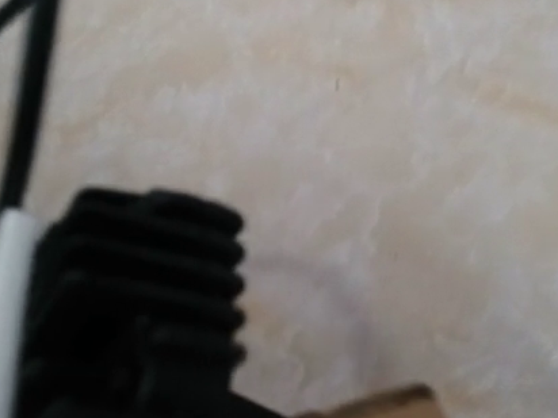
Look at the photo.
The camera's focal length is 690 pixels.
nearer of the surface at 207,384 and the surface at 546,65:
the surface at 207,384
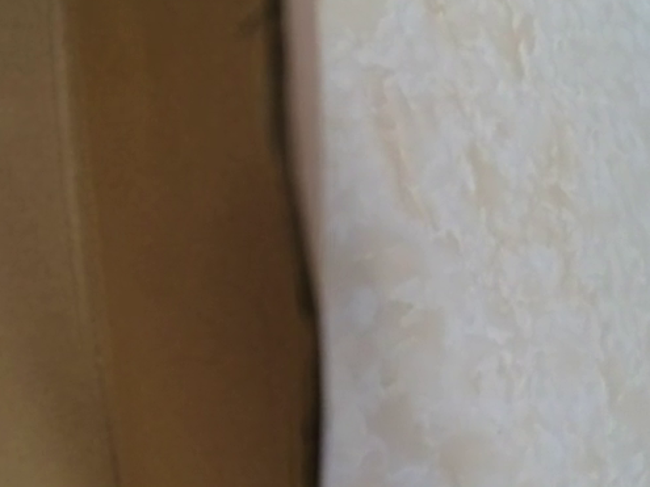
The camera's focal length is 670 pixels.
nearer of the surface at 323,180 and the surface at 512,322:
the surface at 323,180
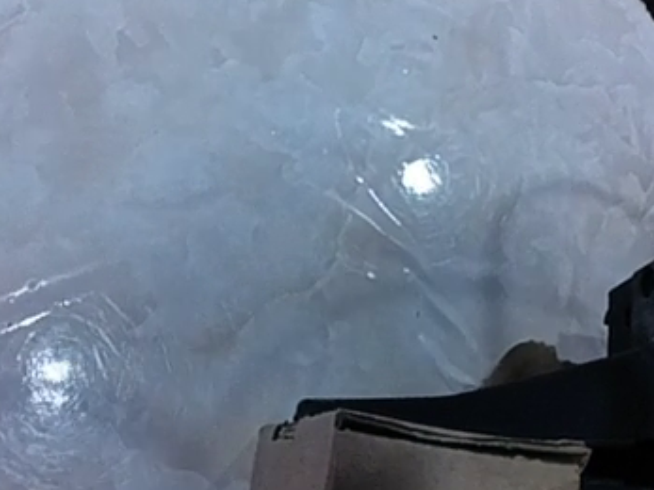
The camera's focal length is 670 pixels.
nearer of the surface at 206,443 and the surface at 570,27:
the surface at 206,443
